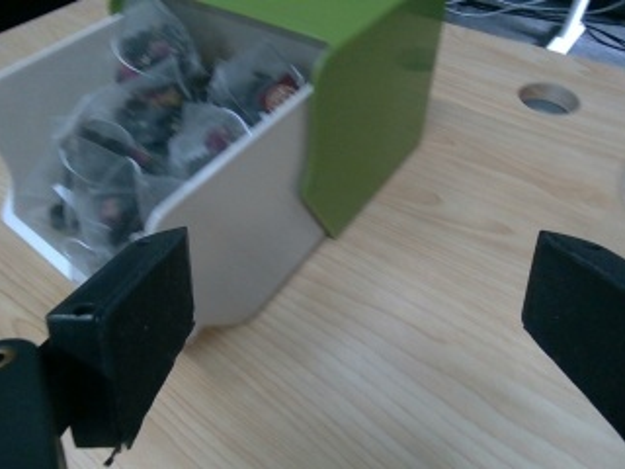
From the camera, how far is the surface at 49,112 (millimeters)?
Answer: about 221 millimeters
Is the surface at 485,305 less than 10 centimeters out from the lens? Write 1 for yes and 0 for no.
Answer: 0
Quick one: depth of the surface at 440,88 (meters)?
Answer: about 0.379 meters
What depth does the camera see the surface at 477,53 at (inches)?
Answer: about 16.4 inches
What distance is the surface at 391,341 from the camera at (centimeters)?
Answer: about 22.8 centimeters
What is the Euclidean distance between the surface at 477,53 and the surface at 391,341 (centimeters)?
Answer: about 32.5 centimeters
